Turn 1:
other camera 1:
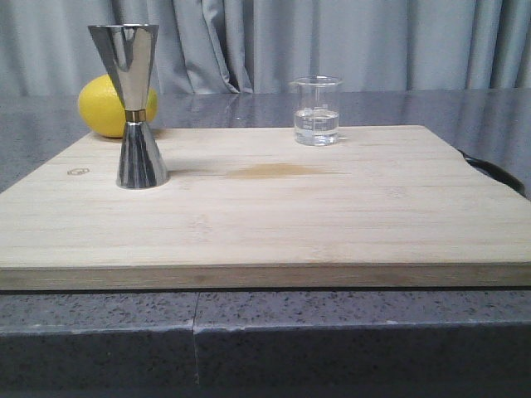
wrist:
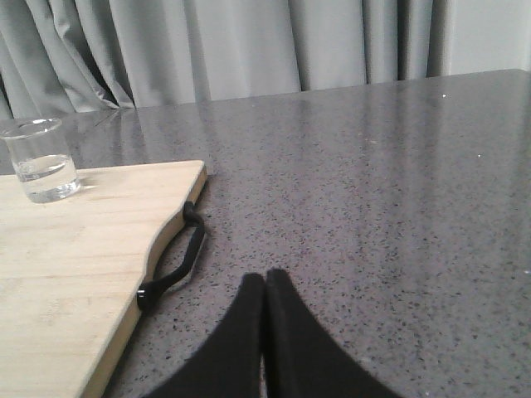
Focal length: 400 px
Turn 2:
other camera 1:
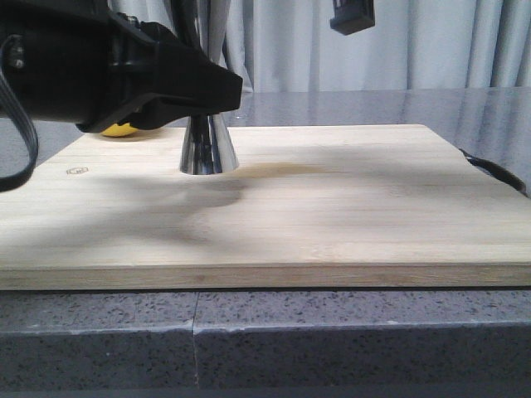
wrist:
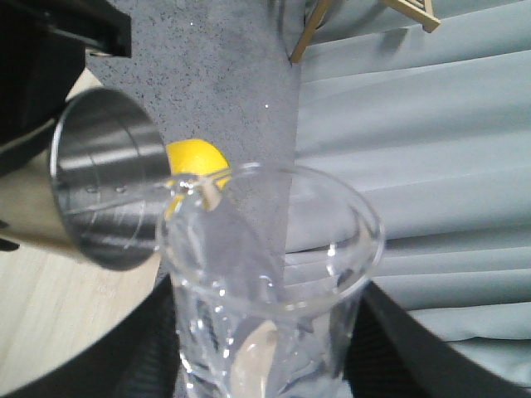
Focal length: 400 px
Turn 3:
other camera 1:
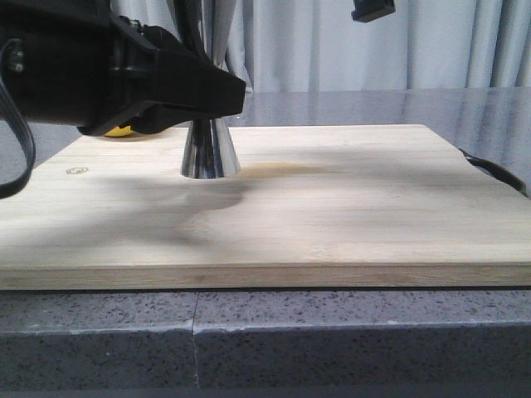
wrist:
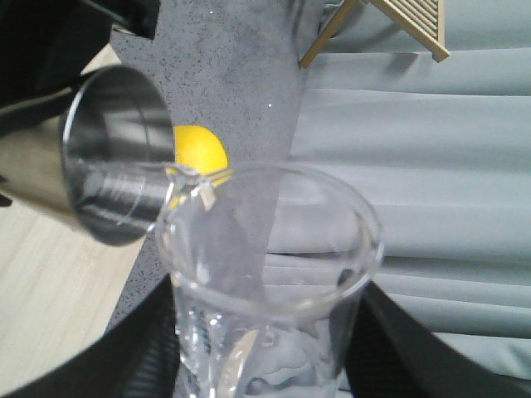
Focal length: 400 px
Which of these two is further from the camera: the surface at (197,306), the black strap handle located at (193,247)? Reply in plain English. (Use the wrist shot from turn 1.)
The black strap handle located at (193,247) is further away.
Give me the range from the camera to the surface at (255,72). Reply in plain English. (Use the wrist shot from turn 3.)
598 mm, roughly.
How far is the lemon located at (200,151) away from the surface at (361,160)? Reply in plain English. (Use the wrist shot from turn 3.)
Approximately 500 mm.
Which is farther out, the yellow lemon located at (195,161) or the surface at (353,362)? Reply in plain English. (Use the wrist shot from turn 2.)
The more distant is the yellow lemon located at (195,161).
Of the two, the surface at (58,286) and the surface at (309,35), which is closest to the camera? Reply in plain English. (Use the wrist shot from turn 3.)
Going with the surface at (58,286).
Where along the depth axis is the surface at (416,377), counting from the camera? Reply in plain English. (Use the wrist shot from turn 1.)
About 178 mm from the camera.
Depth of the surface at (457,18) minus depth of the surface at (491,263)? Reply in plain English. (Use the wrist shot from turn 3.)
That's about 237 mm.
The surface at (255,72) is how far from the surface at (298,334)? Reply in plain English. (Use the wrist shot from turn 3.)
My estimate is 549 mm.
